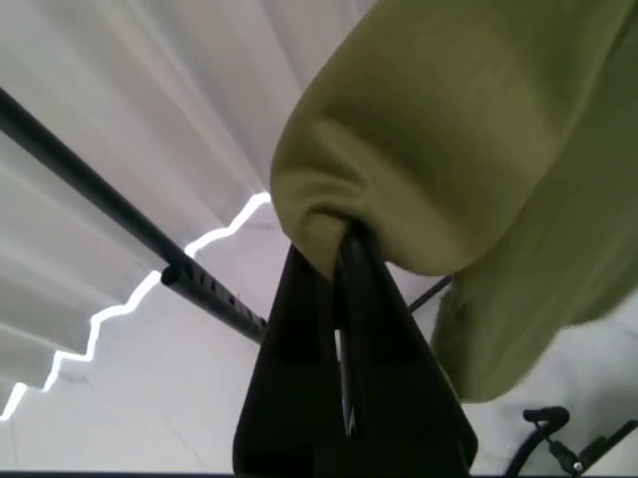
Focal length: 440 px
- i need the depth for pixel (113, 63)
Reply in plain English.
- Depth: 0.884 meters.
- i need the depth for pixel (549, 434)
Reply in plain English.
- Depth: 0.891 meters.
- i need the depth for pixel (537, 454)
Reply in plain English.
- Depth: 0.899 meters.
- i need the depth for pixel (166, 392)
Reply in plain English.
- Depth: 1.196 meters.
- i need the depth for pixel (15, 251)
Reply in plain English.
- Depth: 1.019 meters.
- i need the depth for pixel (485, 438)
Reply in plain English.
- Depth: 0.936 meters.
